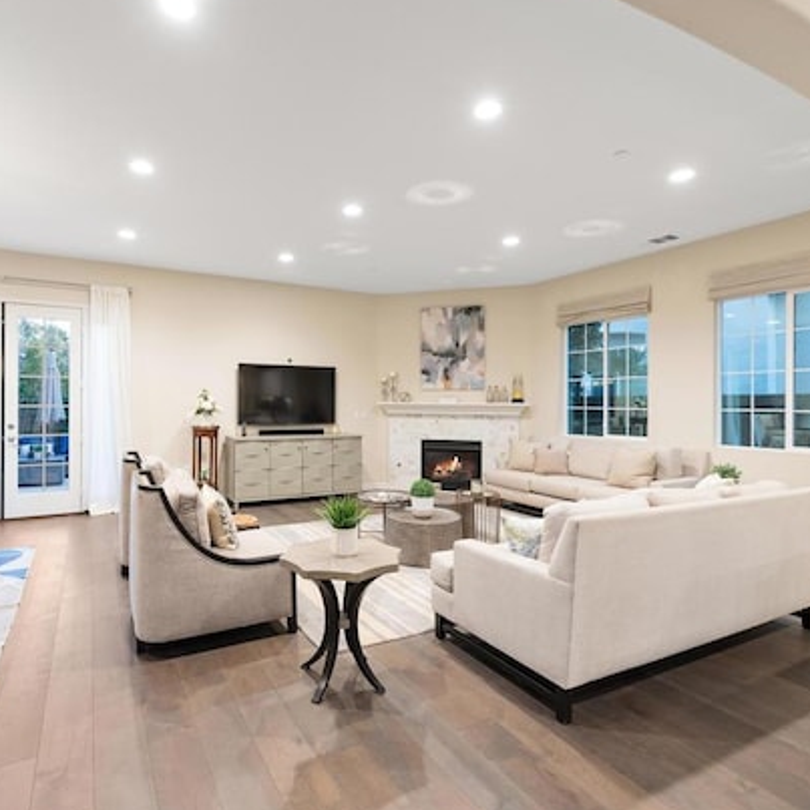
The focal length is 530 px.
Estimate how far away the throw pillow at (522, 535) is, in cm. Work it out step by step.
Endpoints: (522, 517), (522, 556)
True size: about 20.3 cm
Size in the image = 556 - 517 = 39 px
Depth = focal length * true size / size in the image = 530 * 20.3 / 39 = 275.9 cm
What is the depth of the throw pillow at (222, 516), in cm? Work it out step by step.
Endpoints: (214, 491), (227, 549)
True size: about 35.3 cm
Size in the image = sqrt((227 - 214)^2 + (549 - 491)^2) = 59 px
Depth = focal length * true size / size in the image = 530 * 35.3 / 59 = 317.1 cm
